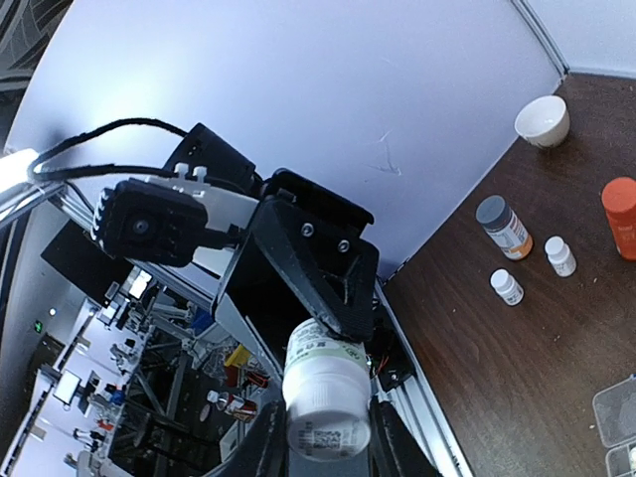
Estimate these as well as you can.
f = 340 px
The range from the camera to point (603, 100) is 46.7cm.
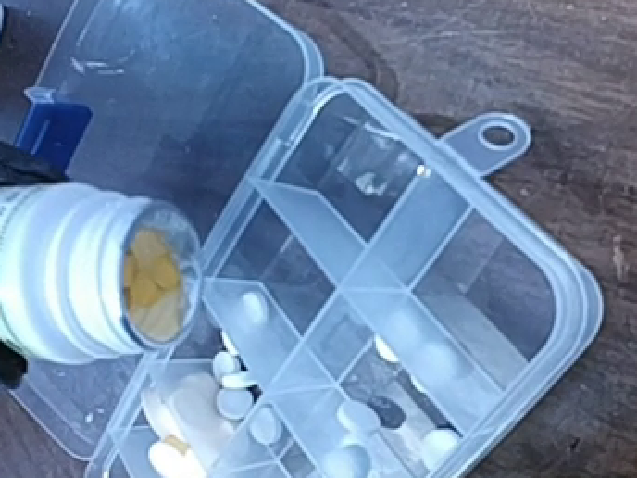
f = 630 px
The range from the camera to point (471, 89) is 10.9cm.
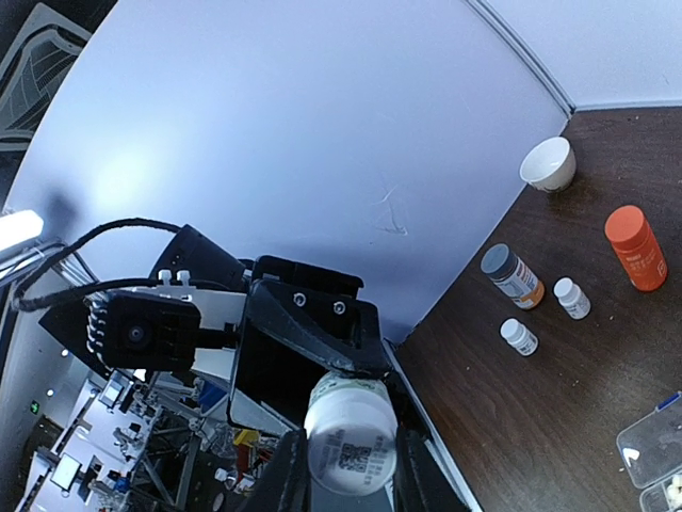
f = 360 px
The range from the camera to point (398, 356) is 73.0cm.
